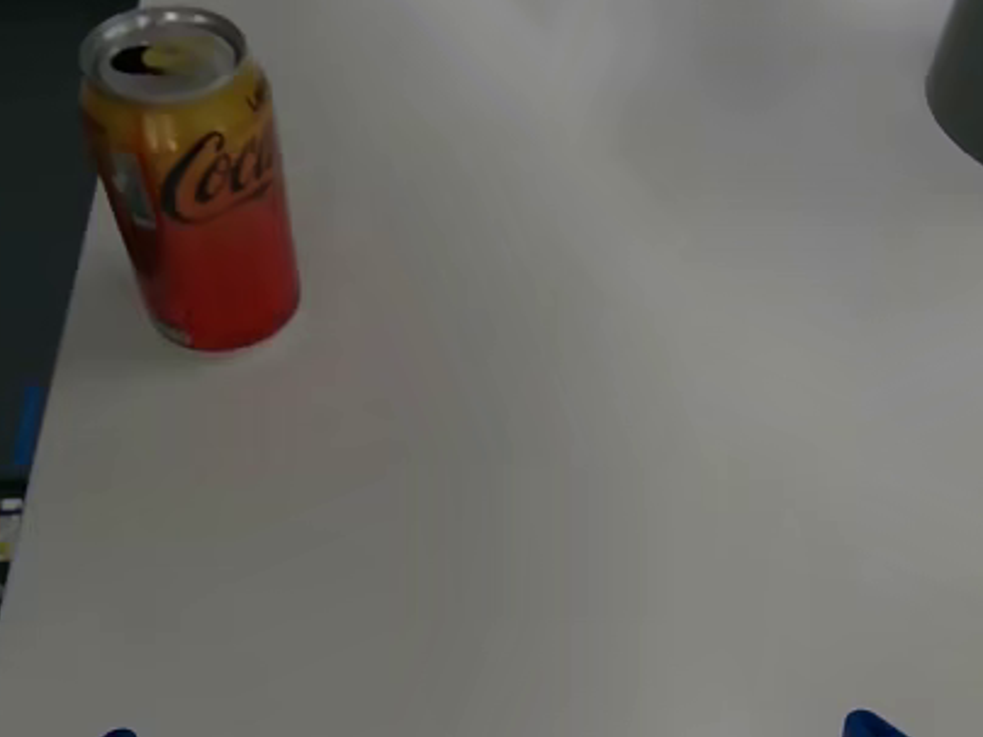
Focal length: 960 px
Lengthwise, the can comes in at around 0.125m.
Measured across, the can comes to 0.061m.
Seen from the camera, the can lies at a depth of 0.315m.
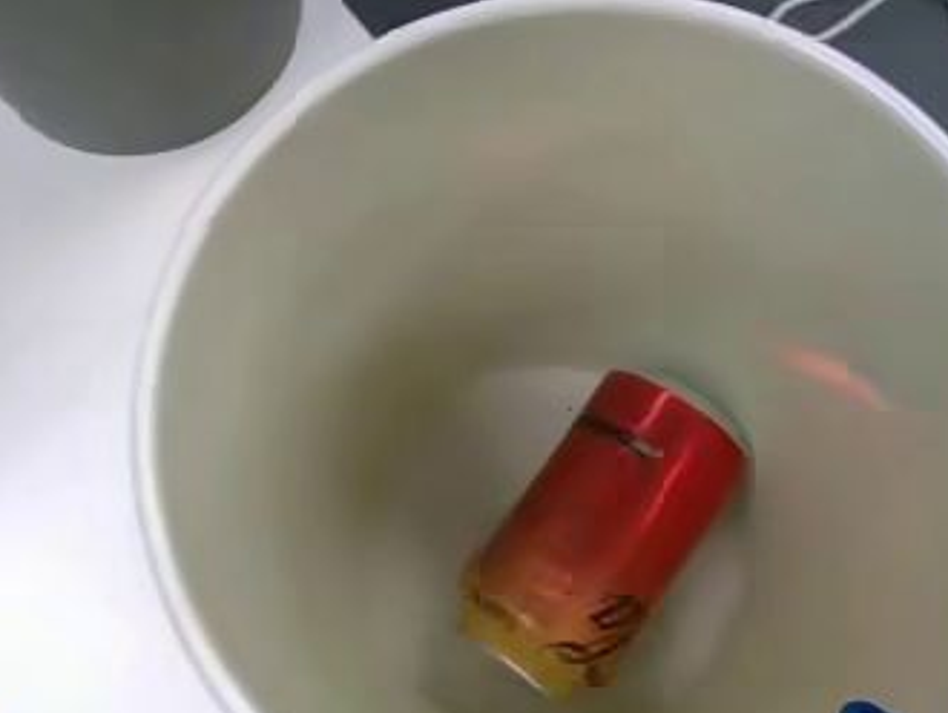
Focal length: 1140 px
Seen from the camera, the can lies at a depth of 0.408m.
